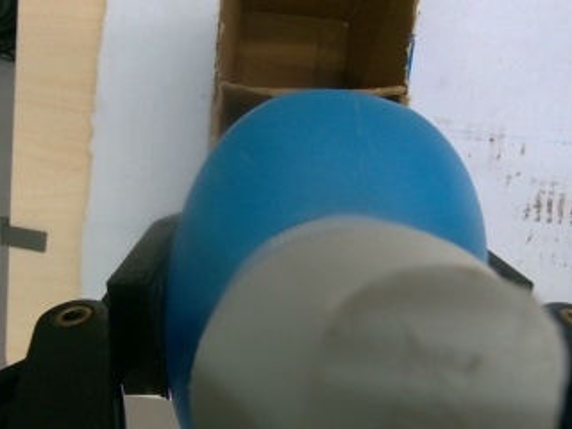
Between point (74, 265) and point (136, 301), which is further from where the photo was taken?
point (74, 265)

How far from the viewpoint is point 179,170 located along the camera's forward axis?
362mm

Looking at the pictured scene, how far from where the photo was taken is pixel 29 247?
0.372 metres

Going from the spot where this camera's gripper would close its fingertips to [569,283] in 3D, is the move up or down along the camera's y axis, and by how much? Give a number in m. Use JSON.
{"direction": "down", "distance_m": 0.061}

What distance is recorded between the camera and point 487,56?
1.203 feet

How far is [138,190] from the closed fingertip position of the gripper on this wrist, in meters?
0.288

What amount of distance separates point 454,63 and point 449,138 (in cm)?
6.8

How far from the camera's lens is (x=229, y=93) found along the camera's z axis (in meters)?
0.196

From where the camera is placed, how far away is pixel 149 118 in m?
0.355

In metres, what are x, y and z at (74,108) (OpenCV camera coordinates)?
(-0.203, -0.102, 0.357)

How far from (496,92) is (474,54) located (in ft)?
0.132

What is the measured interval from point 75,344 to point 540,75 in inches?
17.18

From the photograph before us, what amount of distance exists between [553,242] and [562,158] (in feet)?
0.266

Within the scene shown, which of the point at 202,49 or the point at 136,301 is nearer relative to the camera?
the point at 136,301

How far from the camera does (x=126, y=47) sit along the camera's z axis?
34.7cm

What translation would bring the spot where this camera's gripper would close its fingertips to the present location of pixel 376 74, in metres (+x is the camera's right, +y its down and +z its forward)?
(0.056, -0.098, 0.140)

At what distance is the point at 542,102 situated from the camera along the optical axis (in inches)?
14.79

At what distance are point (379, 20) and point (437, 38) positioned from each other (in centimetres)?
13.6

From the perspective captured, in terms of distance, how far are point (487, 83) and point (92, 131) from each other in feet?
1.227

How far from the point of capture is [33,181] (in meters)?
0.365

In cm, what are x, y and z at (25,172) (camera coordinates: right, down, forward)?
(-25.5, -4.1, 36.3)

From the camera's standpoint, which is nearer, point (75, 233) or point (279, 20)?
point (279, 20)

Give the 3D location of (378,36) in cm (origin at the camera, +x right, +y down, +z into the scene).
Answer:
(5.9, -11.5, 25.5)

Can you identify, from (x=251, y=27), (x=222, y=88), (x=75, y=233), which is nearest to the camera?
(x=222, y=88)

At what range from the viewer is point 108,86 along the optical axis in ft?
1.147

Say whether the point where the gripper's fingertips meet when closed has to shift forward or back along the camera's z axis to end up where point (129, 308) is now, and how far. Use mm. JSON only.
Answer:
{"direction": "back", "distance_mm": 30}

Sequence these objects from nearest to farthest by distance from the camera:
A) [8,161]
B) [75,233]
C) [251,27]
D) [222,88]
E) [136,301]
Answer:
[136,301] < [222,88] < [251,27] < [75,233] < [8,161]
